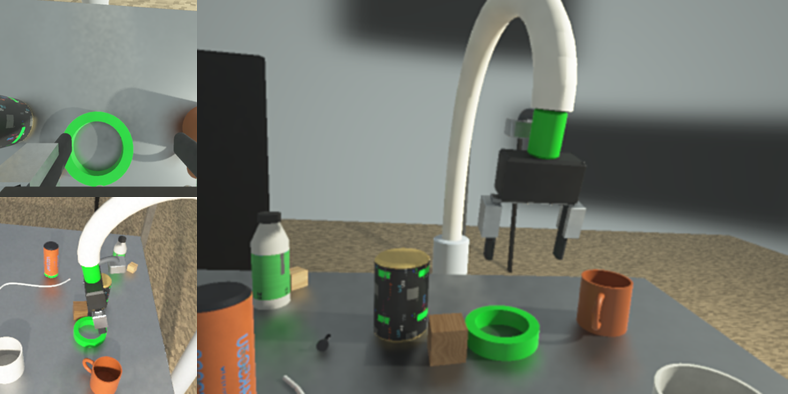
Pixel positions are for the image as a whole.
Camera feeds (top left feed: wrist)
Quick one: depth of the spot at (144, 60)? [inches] 11.2 inches
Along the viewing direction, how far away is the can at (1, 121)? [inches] 7.8 inches
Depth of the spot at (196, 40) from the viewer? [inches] 11.2 inches
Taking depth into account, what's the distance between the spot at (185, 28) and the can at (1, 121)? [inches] 11.9 inches
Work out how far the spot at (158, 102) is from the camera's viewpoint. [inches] 10.9 inches
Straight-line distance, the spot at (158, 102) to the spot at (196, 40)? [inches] 4.8 inches
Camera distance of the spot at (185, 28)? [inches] 11.3 inches
